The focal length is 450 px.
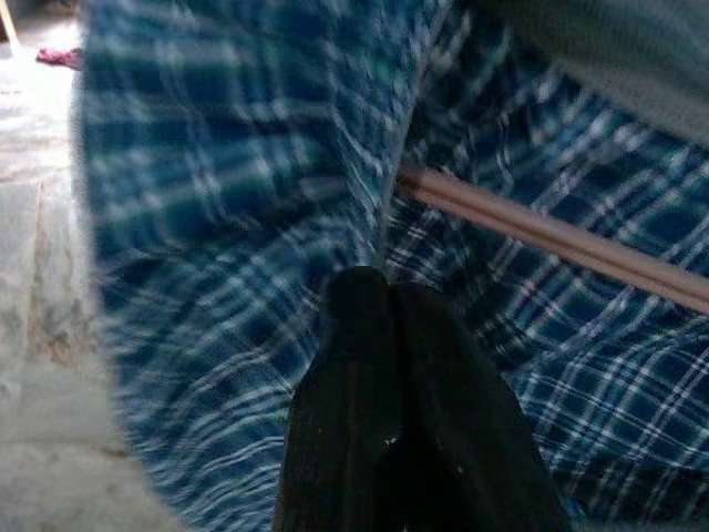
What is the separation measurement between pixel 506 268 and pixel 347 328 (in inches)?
3.01

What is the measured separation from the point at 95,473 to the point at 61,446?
0.087 metres

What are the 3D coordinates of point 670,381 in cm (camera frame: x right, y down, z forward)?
(10.0, 3.7, 14.2)

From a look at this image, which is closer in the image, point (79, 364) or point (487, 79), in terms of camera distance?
point (487, 79)

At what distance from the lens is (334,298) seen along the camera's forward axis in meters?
0.080

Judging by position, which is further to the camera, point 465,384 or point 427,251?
point 427,251

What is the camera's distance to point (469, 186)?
0.370ft

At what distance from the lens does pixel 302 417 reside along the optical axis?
0.198 feet

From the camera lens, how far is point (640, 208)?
12.5 cm

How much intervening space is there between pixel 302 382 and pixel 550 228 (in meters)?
0.078

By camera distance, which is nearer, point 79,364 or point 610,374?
point 610,374

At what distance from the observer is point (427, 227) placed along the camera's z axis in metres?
0.125

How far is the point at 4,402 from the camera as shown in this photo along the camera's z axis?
0.815 metres

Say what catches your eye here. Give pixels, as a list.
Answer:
- cloth (223,200)

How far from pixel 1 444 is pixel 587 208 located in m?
0.984

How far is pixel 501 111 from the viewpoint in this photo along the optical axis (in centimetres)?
11.6

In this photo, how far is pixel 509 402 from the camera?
62mm

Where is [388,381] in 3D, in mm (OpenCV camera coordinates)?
(4, 16, 61)
